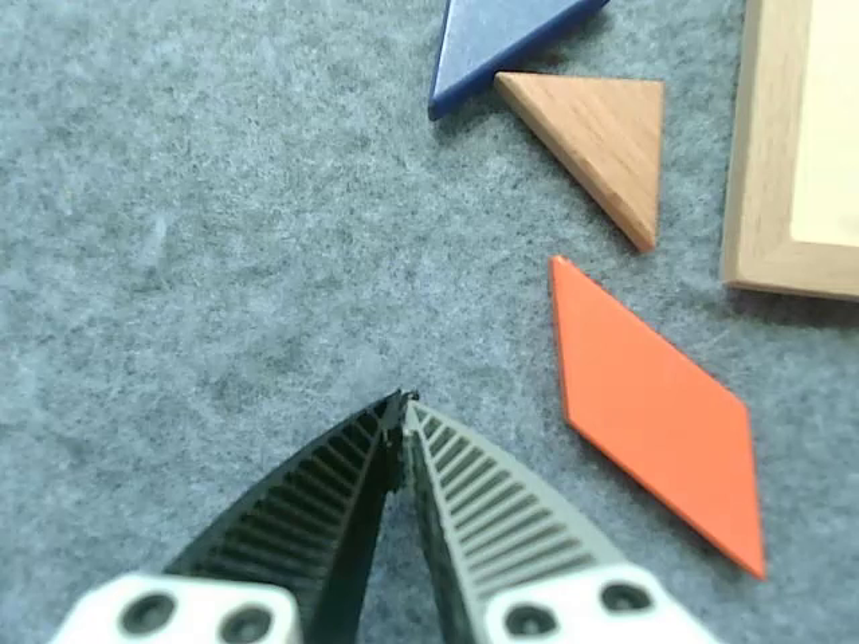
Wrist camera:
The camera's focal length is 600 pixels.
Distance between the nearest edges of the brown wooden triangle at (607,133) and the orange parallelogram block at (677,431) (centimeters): 1.2
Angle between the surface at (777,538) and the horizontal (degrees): 0
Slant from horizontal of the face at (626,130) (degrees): 1
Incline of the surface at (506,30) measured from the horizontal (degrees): 3
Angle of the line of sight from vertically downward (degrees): 4
